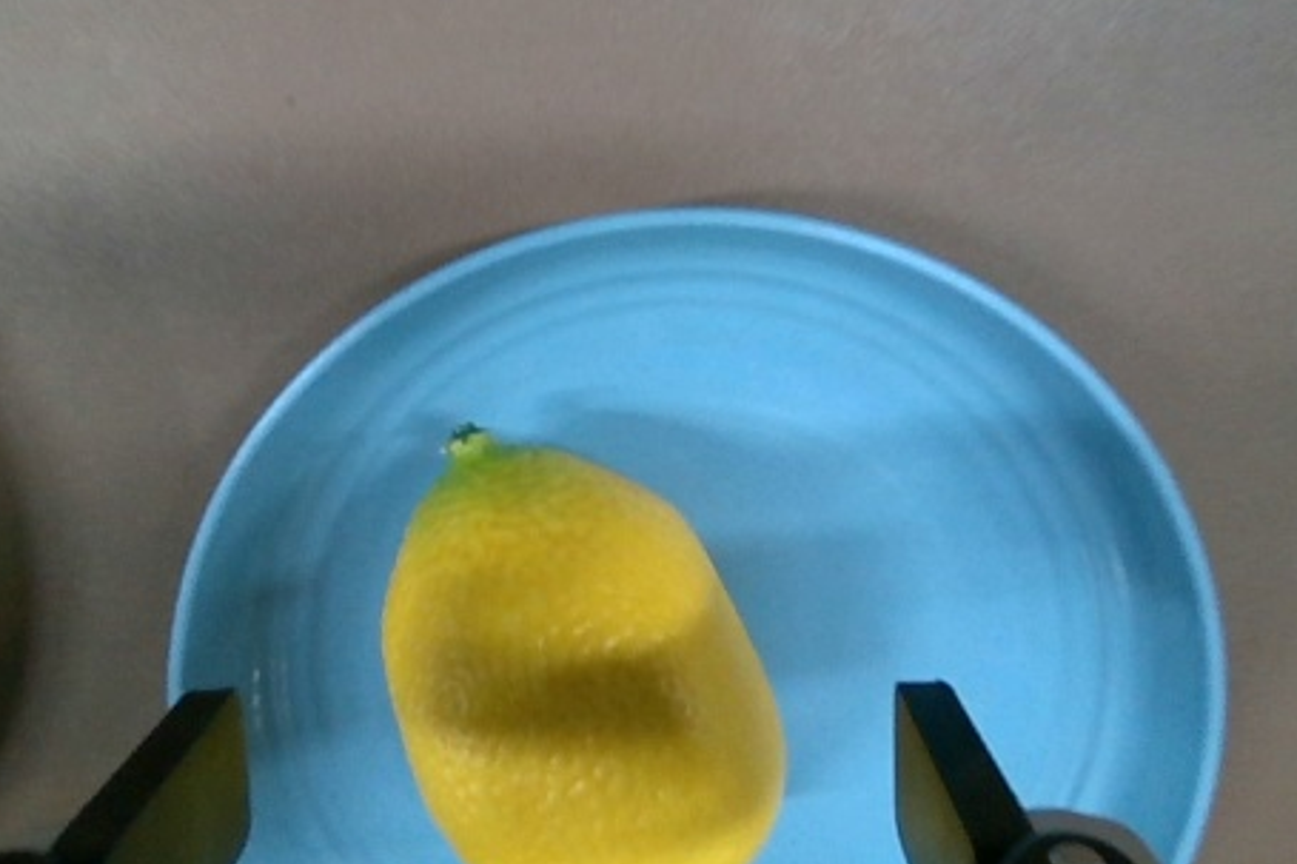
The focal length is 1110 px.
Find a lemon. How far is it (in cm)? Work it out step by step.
Pixel: (591, 728)
Edges: (409, 757), (728, 597)
Span in the image = √((728 − 409)² + (757 − 597)²) = 357 px
Real span ≈ 5.7 cm
Depth = focal length × real span / span in the image = 1110 × 5.7 / 357 = 17.7 cm
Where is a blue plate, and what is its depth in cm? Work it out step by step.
Pixel: (919, 494)
Edges: (183, 593), (1212, 593)
Span in the image = 1212 − 183 = 1029 px
Real span ≈ 18.7 cm
Depth = focal length × real span / span in the image = 1110 × 18.7 / 1029 = 20.2 cm
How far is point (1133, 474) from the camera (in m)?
0.20
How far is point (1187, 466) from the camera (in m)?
0.22
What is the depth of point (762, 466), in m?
0.21
